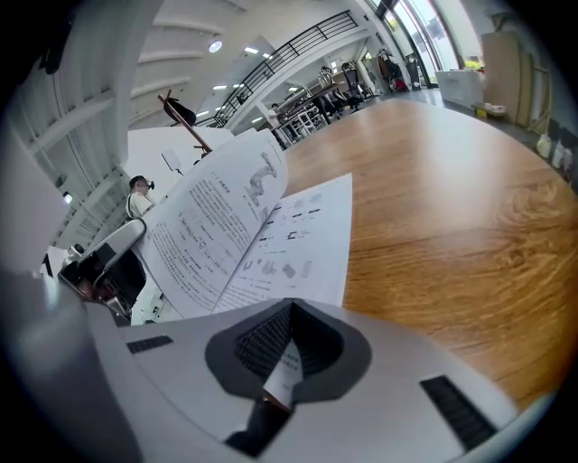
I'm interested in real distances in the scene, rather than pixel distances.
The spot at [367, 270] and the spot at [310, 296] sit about 0.052m from each other.
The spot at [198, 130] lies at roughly 3.036m from the camera.
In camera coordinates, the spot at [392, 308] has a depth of 0.072m.
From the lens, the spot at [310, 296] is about 0.111m away.
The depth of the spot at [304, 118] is 3.759m.
